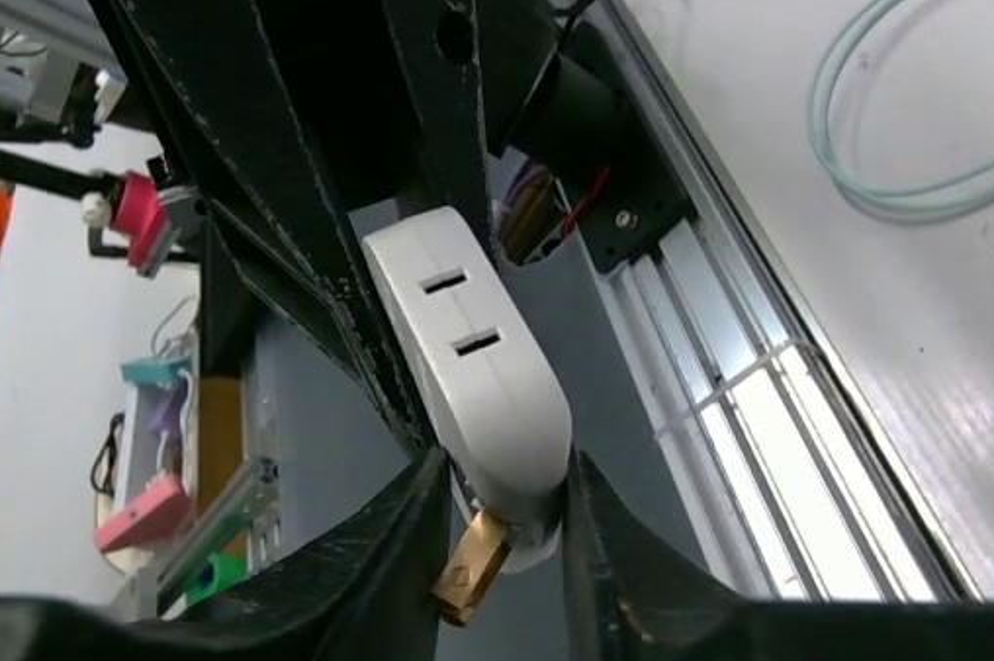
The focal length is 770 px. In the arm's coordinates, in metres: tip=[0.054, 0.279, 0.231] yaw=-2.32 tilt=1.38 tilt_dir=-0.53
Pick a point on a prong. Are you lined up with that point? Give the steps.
Prong: pixel (474, 568)
Where the gripper would land if lowered vertically: (974, 574)
Gap right in the picture ~ 0.012 m (as if seen from straight overhead; perspective puts the point's pixel left of the landing spot)
Gap up in the picture ~ -0.023 m
Picture right, in the arm's axes = (cos(yaw), sin(yaw)) = (cos(-2.32), sin(-2.32)) = (-0.681, -0.732)
Picture up, in the arm's axes = (-sin(yaw), cos(yaw)) = (0.732, -0.681)
Move = gap right * picture right + gap up * picture up = 0.012 * (-0.681, -0.732) + (-0.023) * (0.732, -0.681) = (-0.025, 0.007) m
Target = tip + move = (0.054, 0.279) + (-0.025, 0.007) = (0.029, 0.286) m
Length of the move = sqrt((-0.025)**2 + 0.007**2) = 0.026 m
Lined up (within 0.02 m)? 0.026 >= 0.02, so no
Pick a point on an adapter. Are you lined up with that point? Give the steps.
Adapter: pixel (474, 382)
Where the gripper would land if lowered vertically: (974, 574)
Gap right in the picture ~ 0.027 m (as if seen from straight overhead; perspective puts the point's pixel left of the landing spot)
Gap up in the picture ~ 0.002 m
Picture right, in the arm's axes = (cos(yaw), sin(yaw)) = (cos(-2.32), sin(-2.32)) = (-0.681, -0.732)
Picture up, in the arm's axes = (-sin(yaw), cos(yaw)) = (0.732, -0.681)
Move = gap right * picture right + gap up * picture up = 0.027 * (-0.681, -0.732) + 0.002 * (0.732, -0.681) = (-0.017, -0.021) m
Target = tip + move = (0.054, 0.279) + (-0.017, -0.021) = (0.037, 0.258) m
Length of the move = sqrt((-0.017)**2 + (-0.021)**2) = 0.027 m
Lined up (within 0.02 m)? 0.027 >= 0.02, so no
